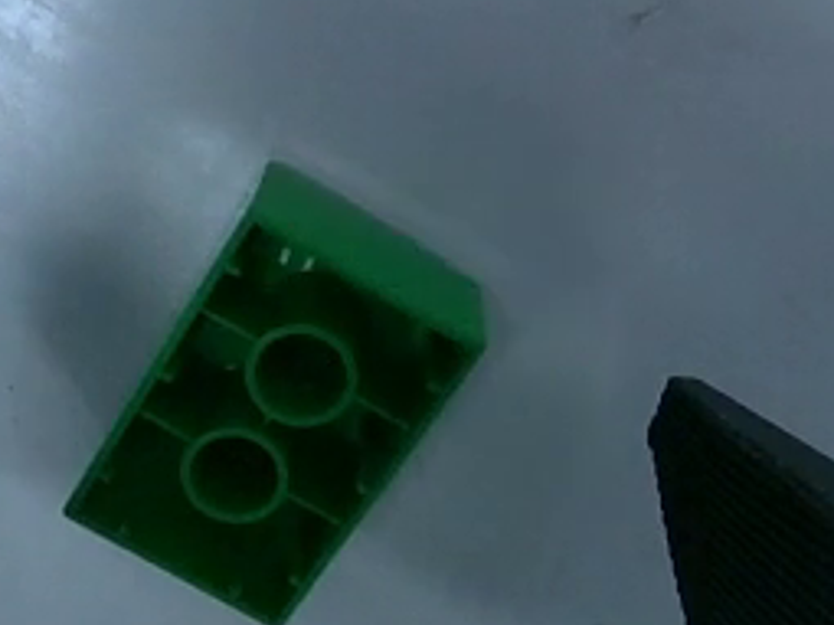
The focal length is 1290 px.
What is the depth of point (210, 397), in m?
0.154
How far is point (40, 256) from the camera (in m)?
0.165
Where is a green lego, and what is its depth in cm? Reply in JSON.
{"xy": [328, 335], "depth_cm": 14.4}
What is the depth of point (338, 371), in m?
0.151
